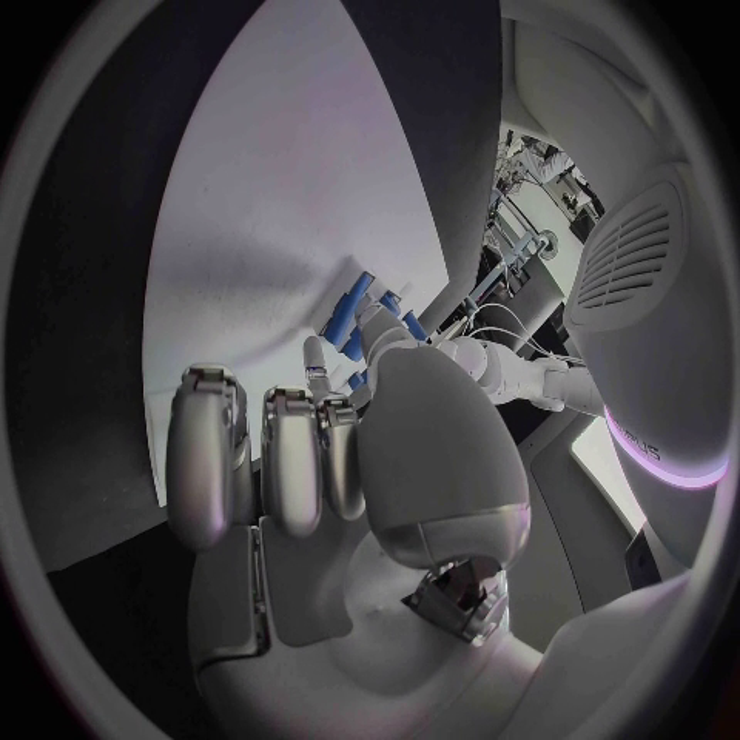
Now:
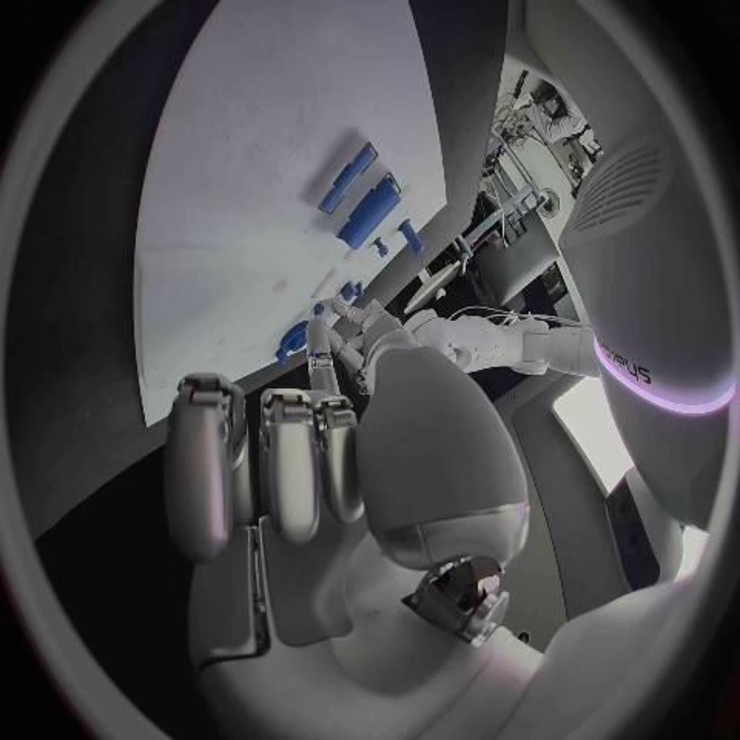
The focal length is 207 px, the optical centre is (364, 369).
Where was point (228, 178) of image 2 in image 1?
[228, 331]
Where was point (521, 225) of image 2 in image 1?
[525, 273]
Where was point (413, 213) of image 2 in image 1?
[415, 303]
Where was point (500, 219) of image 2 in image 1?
[503, 271]
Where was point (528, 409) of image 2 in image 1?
[546, 454]
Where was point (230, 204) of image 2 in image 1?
[232, 349]
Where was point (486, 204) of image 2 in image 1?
[489, 256]
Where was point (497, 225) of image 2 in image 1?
[501, 277]
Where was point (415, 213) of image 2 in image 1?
[417, 302]
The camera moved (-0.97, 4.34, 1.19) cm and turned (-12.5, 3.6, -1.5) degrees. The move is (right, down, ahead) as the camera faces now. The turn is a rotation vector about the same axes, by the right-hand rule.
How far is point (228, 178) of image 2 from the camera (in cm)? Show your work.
Same point in image 1: (228, 331)
Lens distortion: too large to triangulate
Depth ≈ 8.1 cm
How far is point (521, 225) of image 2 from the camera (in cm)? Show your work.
Same point in image 1: (525, 273)
Lens distortion: too large to triangulate
Depth ≈ 111.8 cm
